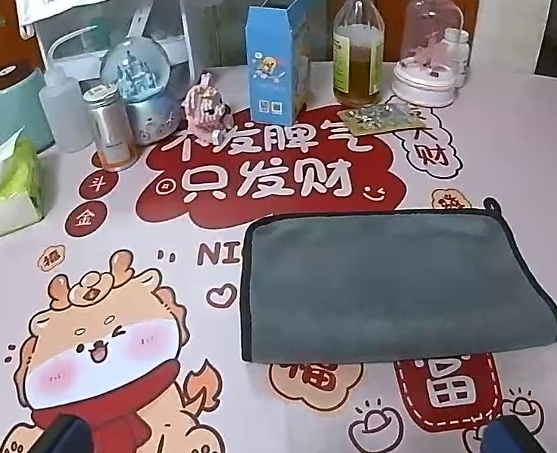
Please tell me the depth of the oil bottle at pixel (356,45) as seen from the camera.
0.625 m.

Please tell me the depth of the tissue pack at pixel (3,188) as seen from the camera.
0.508 m.

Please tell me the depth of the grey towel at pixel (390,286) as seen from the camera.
0.432 m.

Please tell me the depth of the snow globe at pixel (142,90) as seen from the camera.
0.610 m.

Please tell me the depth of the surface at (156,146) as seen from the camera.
0.643 m.

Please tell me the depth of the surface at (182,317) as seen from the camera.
0.428 m.

